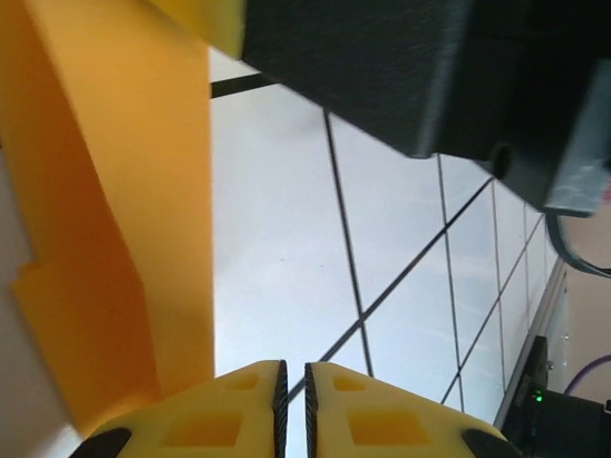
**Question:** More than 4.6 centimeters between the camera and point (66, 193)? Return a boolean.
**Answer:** true

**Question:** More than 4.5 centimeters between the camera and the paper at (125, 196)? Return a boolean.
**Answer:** true

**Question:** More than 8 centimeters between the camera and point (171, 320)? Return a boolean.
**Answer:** true

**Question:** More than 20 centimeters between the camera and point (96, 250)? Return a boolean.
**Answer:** false

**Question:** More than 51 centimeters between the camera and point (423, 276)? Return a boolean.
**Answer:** false

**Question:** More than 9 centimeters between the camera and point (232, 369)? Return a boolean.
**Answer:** true

